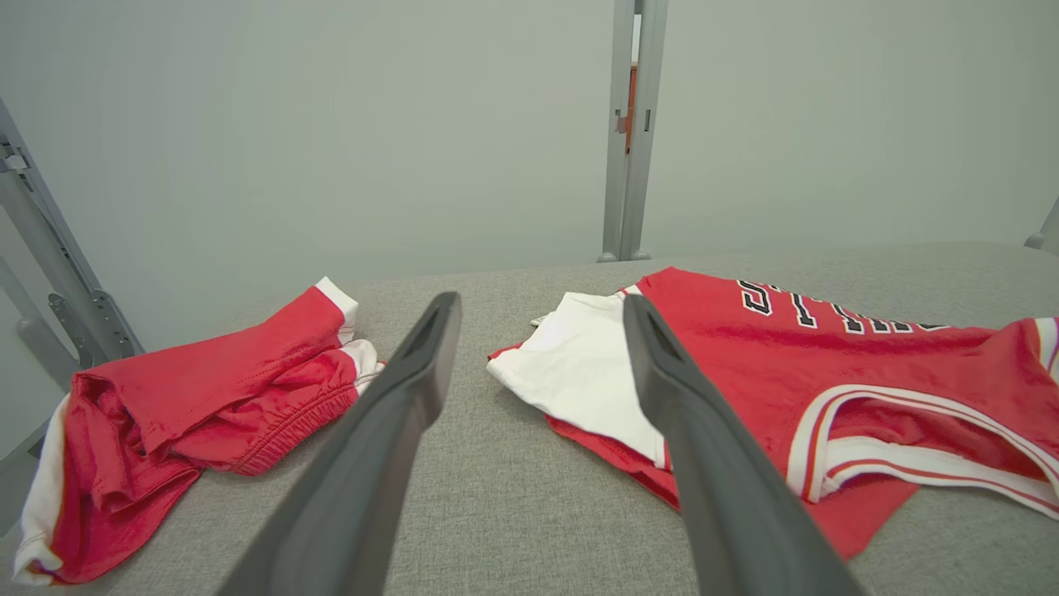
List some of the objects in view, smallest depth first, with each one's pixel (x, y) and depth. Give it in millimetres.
1. red sports jersey: [837, 398]; 234 mm
2. red sports jersey: [130, 437]; 251 mm

